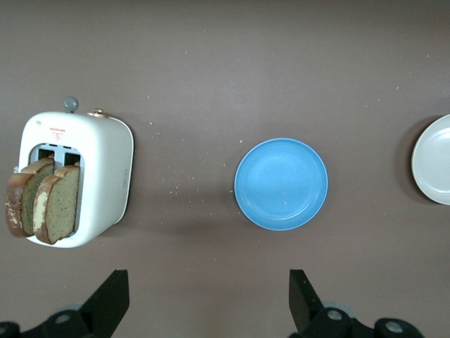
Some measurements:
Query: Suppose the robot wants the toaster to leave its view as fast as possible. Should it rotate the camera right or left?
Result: right
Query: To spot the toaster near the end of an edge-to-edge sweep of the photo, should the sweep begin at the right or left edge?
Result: right
